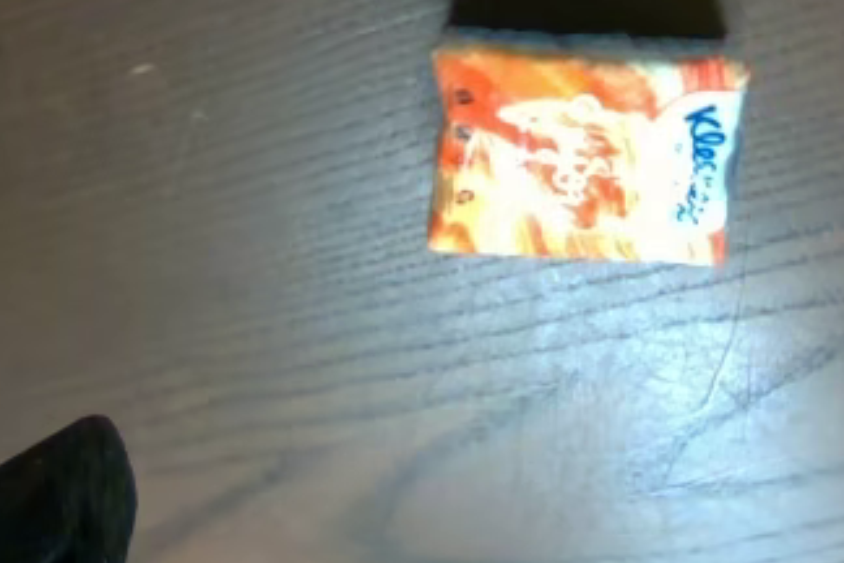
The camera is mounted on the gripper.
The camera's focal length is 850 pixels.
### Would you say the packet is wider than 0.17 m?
No.

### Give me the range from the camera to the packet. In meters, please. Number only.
0.195

